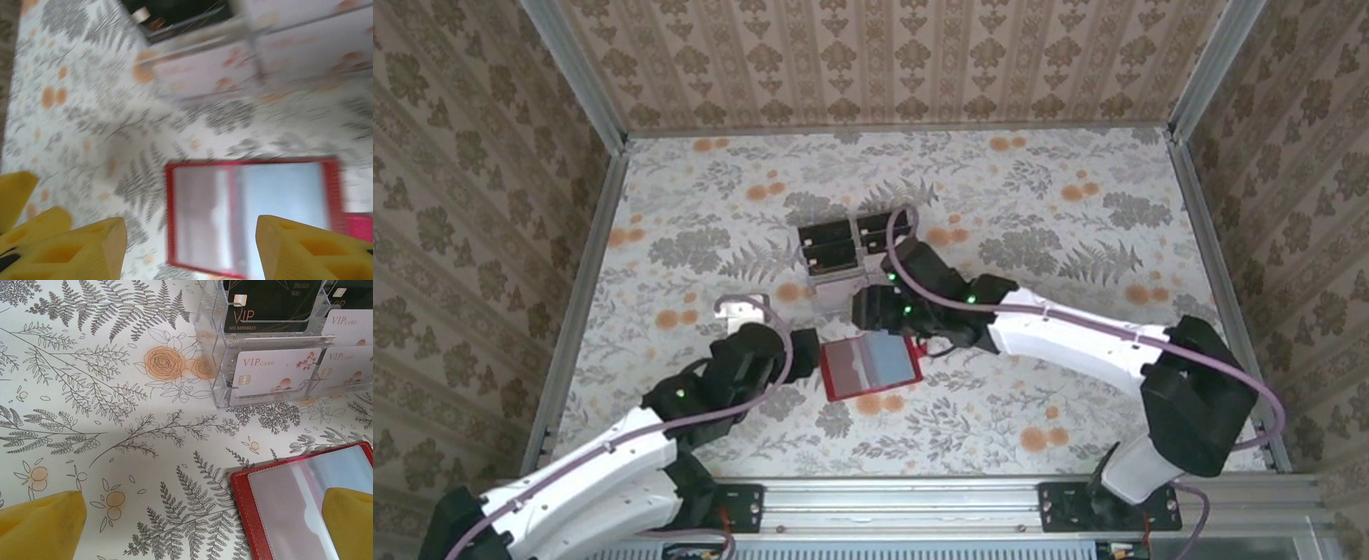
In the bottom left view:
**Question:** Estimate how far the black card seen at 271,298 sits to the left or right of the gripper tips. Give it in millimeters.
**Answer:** Around 58 mm right.

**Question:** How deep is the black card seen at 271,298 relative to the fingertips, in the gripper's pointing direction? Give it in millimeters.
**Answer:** I'd say 151 mm.

